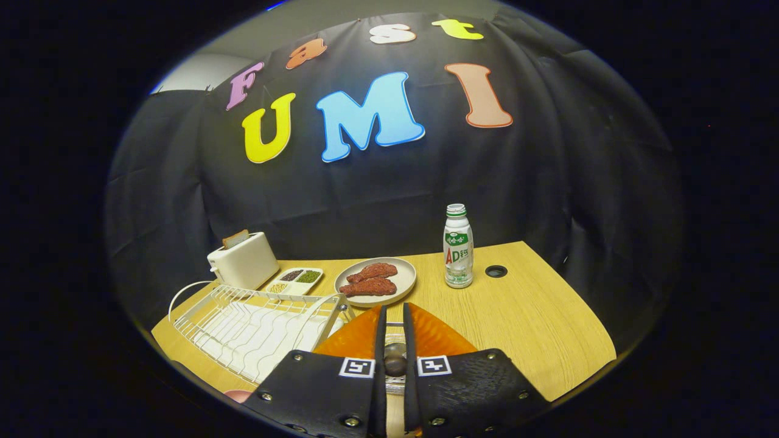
is the small white plastic bottle near [457, 246] thinner than 10 cm across
=> yes
Of the boxy white toaster near [244, 260] and the orange plate near [433, 336], which sits deeper in the scene? Tell me briefly.
=> the boxy white toaster
Which is closer: the light wood-grain table near [523, 322], the small white plastic bottle near [457, 246]? Answer in a sentence.
=> Pretty sure it's the light wood-grain table.
